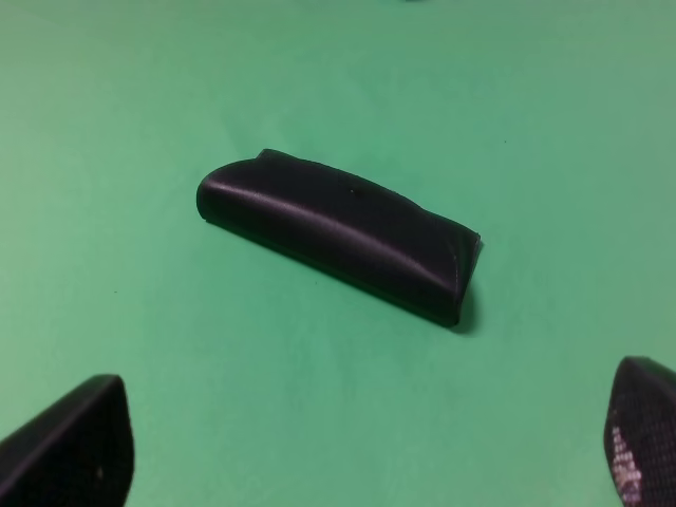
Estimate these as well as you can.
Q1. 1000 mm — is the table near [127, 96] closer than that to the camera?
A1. Yes

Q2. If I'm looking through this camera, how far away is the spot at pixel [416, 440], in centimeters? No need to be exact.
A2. Relative to the camera, the spot at pixel [416, 440] sits at a depth of 33 cm.

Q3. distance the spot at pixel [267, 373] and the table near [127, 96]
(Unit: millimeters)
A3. Taking depth into account, the spot at pixel [267, 373] and the table near [127, 96] are 234 mm apart.

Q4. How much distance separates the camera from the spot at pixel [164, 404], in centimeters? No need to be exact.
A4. The depth of the spot at pixel [164, 404] is 33 cm.

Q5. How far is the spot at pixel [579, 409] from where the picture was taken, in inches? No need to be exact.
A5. In this image, the depth of the spot at pixel [579, 409] is roughly 13 in.

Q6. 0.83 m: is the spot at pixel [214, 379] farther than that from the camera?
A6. No

